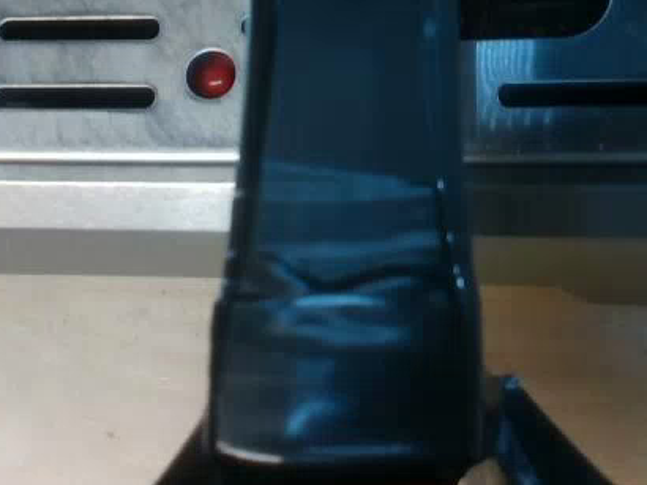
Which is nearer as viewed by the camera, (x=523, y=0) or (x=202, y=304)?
(x=523, y=0)

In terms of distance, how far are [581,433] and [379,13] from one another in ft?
0.549

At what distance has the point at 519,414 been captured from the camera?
9.4 cm

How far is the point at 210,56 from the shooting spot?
0.209 metres

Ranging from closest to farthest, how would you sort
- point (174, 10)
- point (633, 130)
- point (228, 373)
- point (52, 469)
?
point (228, 373) < point (633, 130) < point (174, 10) < point (52, 469)

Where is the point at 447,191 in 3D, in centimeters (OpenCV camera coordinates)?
(1.2, -0.5, 9.5)

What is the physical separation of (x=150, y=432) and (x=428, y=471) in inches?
6.94

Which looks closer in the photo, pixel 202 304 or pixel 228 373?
pixel 228 373

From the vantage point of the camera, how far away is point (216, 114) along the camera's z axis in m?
0.206

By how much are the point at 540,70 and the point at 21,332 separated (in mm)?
155

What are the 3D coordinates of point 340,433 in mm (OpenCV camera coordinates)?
(2, 17, 88)

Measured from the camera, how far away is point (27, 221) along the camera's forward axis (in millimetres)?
213

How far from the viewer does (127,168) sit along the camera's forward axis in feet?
0.682

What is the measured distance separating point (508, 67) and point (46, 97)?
10.0 cm

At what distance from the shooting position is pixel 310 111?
0.313 feet

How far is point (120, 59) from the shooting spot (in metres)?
0.212

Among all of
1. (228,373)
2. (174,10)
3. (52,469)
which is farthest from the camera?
(52,469)

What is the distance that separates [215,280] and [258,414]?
172mm

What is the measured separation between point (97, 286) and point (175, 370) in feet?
0.105

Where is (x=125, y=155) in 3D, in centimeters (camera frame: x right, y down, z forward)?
(-4.2, -1.9, 20.8)

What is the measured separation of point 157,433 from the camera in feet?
0.831

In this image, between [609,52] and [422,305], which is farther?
[609,52]

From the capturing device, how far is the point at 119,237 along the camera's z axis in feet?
0.702
